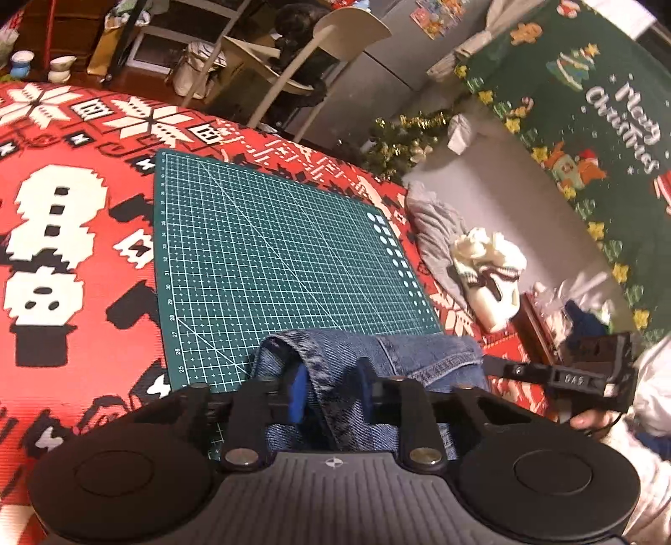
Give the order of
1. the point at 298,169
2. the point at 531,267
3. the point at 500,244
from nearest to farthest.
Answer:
the point at 298,169 < the point at 500,244 < the point at 531,267

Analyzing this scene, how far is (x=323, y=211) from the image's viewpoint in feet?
1.058

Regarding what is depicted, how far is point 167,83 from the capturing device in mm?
1106

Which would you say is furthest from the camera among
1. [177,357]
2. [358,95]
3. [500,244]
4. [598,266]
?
[358,95]

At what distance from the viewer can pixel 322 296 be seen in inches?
9.84

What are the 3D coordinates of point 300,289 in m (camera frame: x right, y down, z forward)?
(-0.027, -0.002, 0.238)

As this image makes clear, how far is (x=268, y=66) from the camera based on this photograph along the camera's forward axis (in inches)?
29.13

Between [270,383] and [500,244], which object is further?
[500,244]

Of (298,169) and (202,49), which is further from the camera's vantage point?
(202,49)

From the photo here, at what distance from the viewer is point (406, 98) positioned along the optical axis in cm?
146.9

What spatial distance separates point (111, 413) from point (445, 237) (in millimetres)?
440

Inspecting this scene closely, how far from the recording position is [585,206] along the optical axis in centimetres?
83.5

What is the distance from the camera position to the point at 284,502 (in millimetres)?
47

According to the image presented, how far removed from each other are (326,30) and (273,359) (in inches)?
34.59

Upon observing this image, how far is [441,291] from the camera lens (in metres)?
0.408

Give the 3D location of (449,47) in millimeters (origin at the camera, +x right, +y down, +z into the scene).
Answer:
(604, -1294, 1180)

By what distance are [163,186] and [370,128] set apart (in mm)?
1568

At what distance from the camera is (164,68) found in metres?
1.092

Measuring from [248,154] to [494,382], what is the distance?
41.9 centimetres

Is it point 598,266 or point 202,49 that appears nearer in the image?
point 598,266

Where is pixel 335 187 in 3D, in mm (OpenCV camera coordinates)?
(0, -134, 382)

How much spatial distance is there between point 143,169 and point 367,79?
151.2 centimetres

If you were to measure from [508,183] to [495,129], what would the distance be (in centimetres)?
26.6
